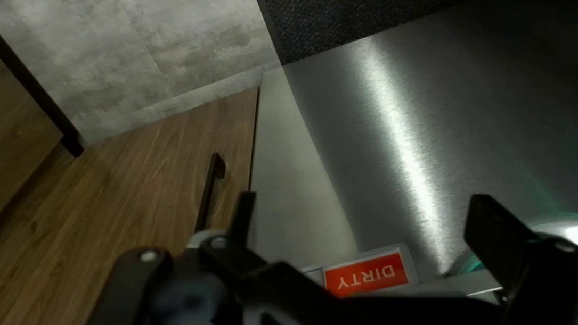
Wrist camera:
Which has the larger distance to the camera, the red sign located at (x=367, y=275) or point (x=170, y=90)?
point (x=170, y=90)

